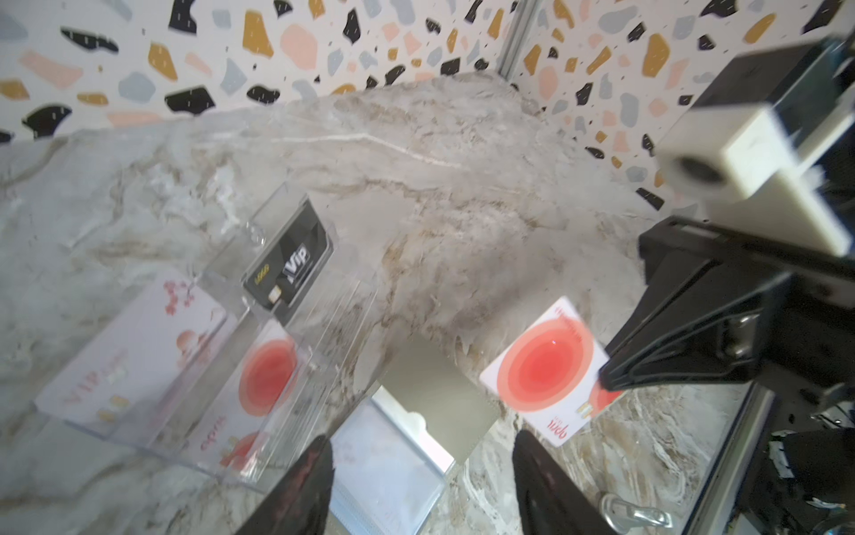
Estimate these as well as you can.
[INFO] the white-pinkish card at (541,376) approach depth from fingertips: 2.1in
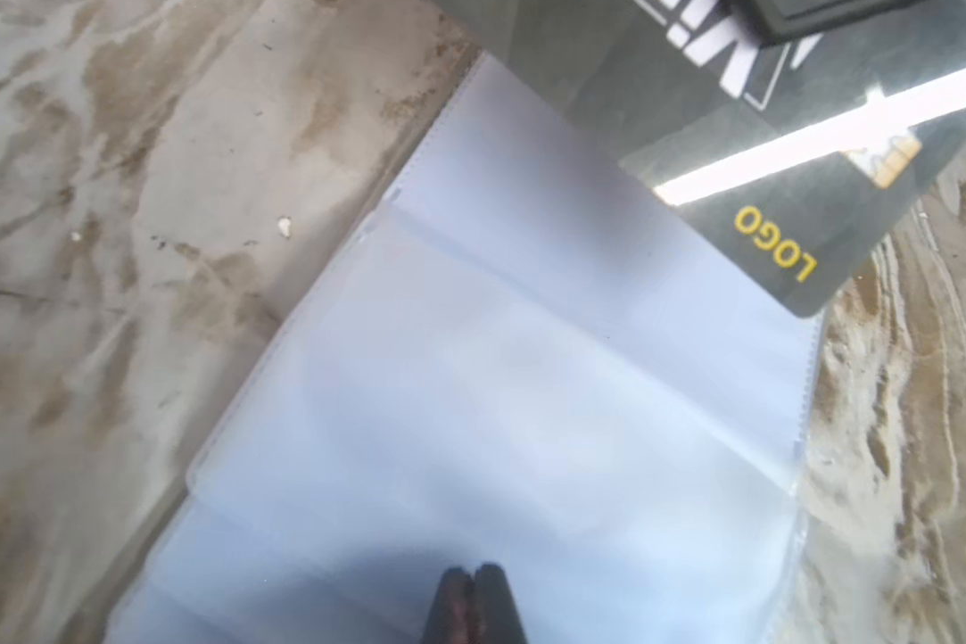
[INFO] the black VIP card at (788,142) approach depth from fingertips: 1.6in
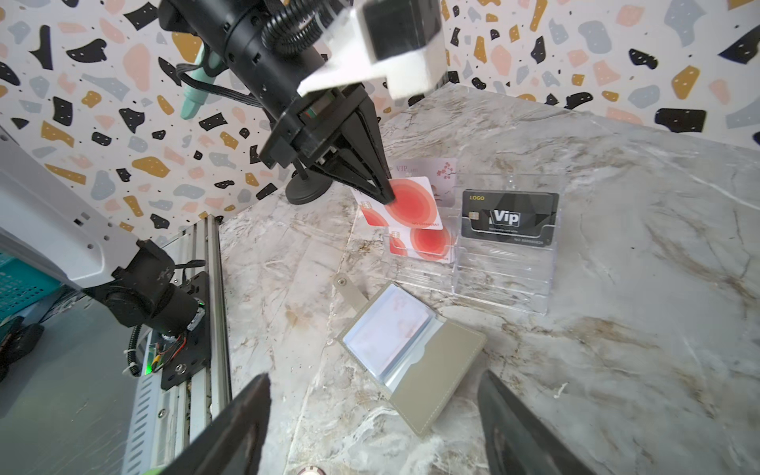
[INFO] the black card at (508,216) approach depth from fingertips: 8.3in
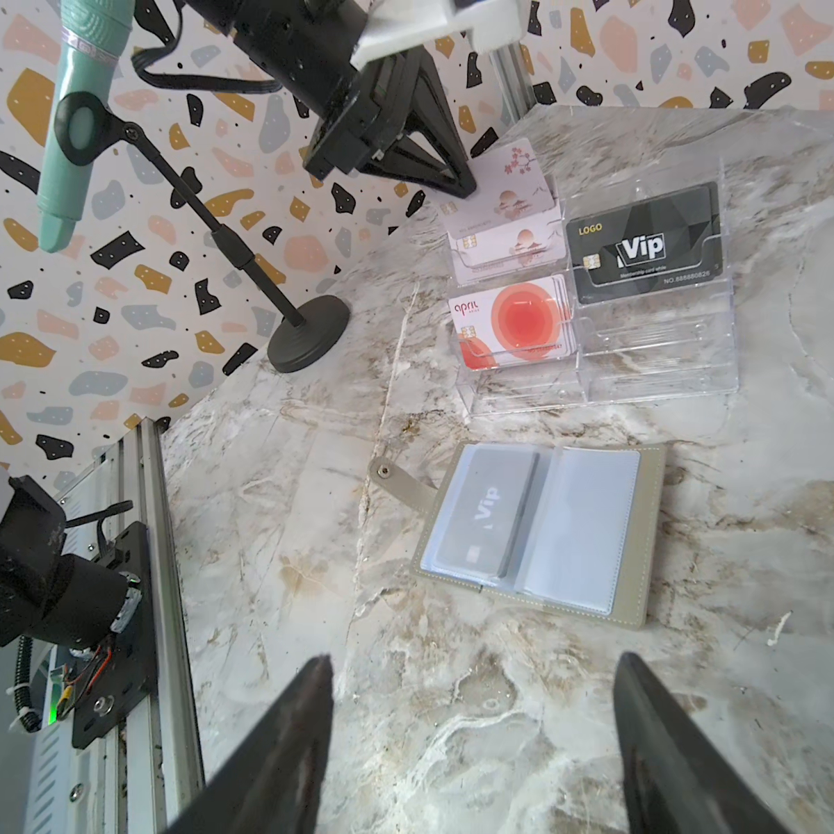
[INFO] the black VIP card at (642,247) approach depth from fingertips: 10.1in
